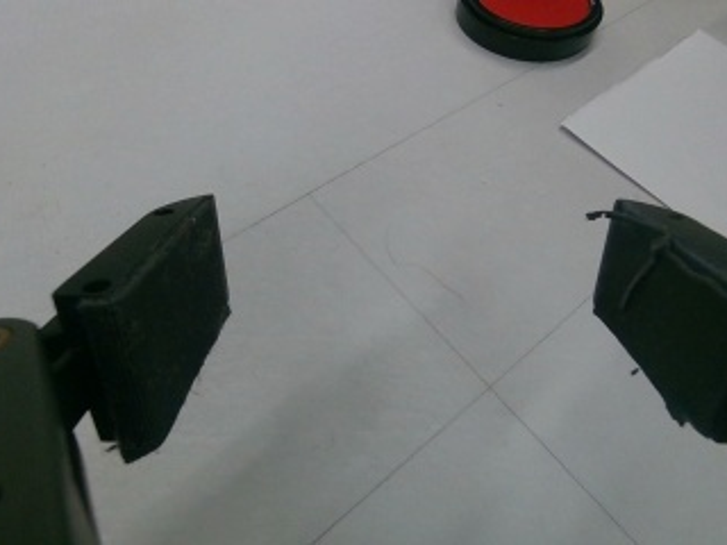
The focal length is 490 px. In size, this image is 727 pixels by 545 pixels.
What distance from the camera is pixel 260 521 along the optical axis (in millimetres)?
124

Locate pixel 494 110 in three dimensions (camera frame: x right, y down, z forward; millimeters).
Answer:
(56, -69, 207)

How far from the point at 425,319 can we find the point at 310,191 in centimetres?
6.4

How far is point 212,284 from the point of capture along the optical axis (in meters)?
0.10

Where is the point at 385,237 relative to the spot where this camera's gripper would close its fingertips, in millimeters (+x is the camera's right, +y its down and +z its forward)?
(-1, -8, 64)

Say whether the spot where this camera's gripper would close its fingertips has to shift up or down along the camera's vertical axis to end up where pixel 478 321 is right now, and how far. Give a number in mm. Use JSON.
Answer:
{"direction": "down", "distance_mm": 20}

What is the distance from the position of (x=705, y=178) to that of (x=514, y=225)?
8.5 centimetres

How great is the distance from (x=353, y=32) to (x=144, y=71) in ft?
0.31

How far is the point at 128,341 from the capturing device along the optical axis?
7.0 cm

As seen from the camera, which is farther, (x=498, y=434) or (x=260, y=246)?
(x=260, y=246)

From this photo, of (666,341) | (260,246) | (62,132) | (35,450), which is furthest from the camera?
(62,132)

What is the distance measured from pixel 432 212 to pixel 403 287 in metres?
0.03

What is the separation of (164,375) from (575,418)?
114 millimetres

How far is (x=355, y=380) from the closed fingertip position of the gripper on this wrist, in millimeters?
53

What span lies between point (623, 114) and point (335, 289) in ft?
0.49

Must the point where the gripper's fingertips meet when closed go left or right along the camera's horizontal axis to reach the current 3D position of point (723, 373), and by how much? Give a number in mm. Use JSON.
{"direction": "right", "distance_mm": 45}

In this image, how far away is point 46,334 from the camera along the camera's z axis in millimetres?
72

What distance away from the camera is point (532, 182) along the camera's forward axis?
0.613ft

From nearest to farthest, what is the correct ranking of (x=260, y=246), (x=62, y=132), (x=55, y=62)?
(x=260, y=246) → (x=62, y=132) → (x=55, y=62)

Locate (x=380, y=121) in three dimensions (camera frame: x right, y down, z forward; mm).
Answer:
(7, -62, 202)

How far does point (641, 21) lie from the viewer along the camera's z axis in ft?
0.80

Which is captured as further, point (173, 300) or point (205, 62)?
point (205, 62)

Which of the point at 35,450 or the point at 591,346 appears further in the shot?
the point at 591,346

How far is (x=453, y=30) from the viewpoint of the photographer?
0.24m

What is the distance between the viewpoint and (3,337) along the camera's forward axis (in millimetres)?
67

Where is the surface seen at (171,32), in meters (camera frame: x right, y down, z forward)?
(-0.087, -0.110, 0.227)

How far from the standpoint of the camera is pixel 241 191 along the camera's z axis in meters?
0.18
